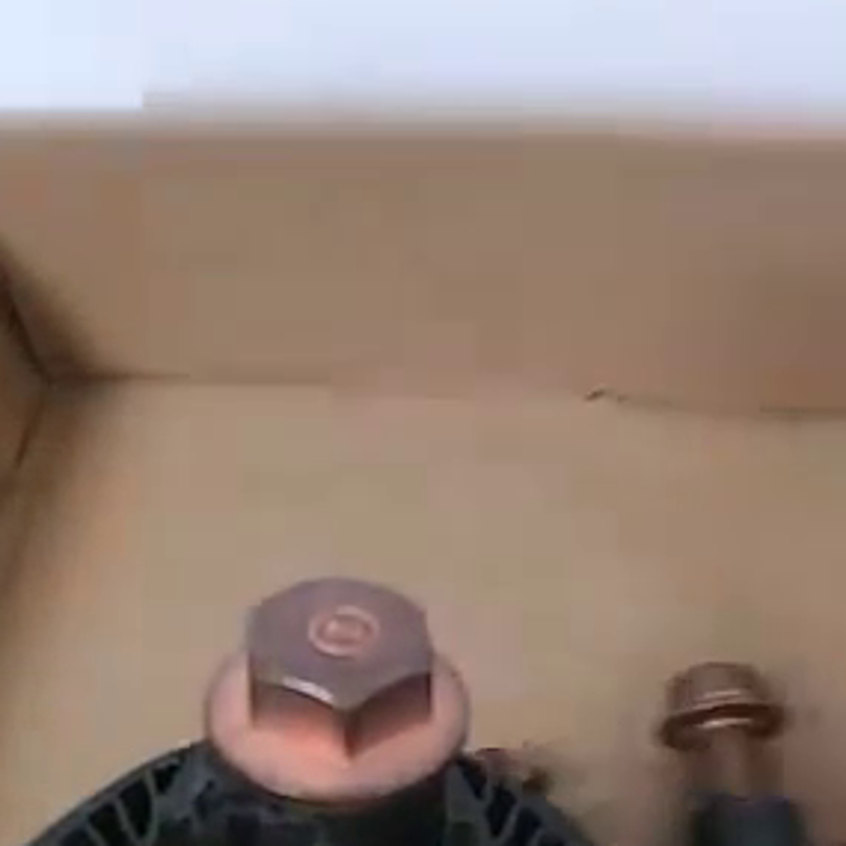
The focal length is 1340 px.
Q: Tell me: right or left, which way does the cardboard box at column 648, row 396 have to move to be centred across the width of the photo?
[1] right
[2] left
A: [2] left
Q: Up or down: where is the copper bolt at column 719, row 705 in the image relative to the cardboard box at column 648, row 396?
[1] up
[2] down
A: [2] down
Q: Would the gripper, opening to 4.5 cm, be wide enough for the copper bolt?
[1] No
[2] Yes
A: [2] Yes
Q: Picture the camera frozen in place: which way must the copper bolt move to reach the horizontal centre of the image?
[1] right
[2] left
A: [2] left
